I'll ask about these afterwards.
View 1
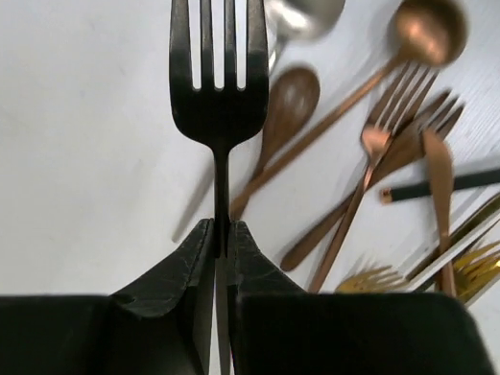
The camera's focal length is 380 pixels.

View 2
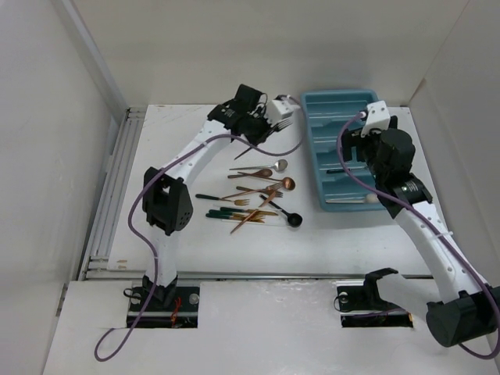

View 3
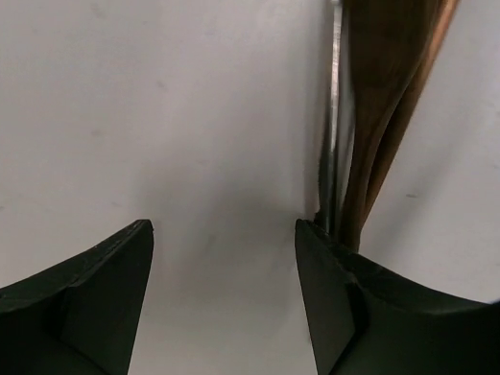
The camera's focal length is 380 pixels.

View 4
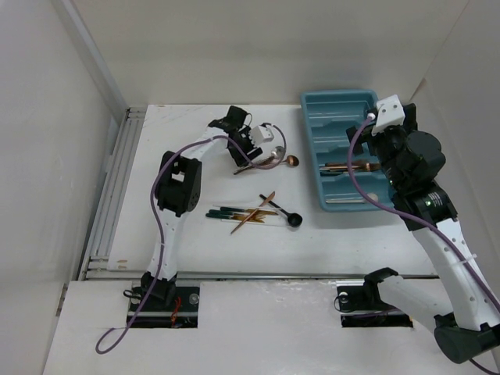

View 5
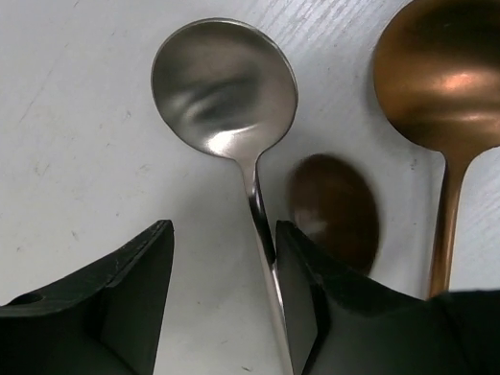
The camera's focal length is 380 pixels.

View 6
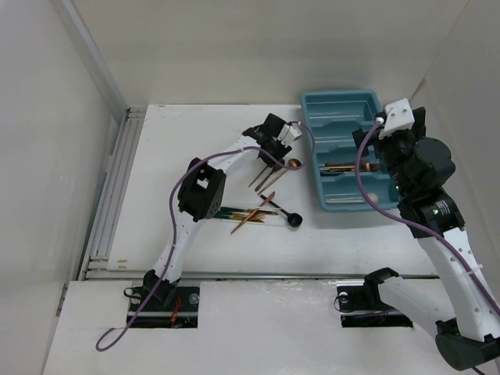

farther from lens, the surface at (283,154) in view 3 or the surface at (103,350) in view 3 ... the surface at (283,154) in view 3
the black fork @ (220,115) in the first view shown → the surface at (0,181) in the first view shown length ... 25.4 cm
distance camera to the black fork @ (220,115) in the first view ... 12.1 cm
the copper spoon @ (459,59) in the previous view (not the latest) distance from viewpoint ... 11.3 cm
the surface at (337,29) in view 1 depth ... 24.7 cm
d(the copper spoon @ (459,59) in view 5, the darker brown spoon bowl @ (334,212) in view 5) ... 6.4 cm
